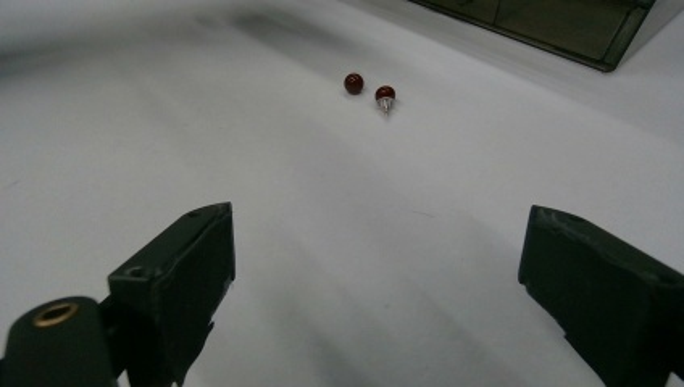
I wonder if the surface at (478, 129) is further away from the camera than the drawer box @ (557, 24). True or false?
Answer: False
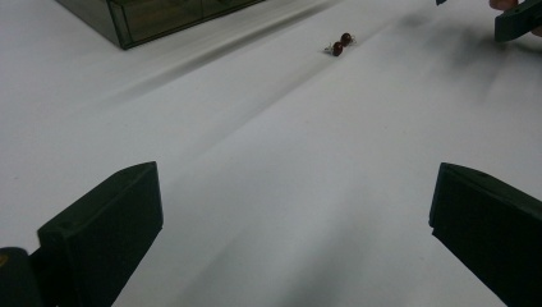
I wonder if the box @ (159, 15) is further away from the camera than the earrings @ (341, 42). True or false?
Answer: False
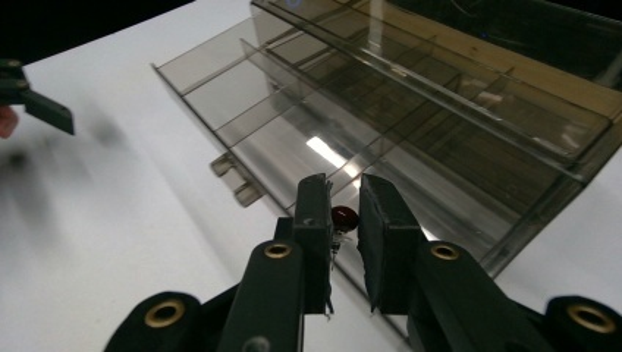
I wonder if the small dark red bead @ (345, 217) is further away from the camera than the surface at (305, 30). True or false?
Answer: False
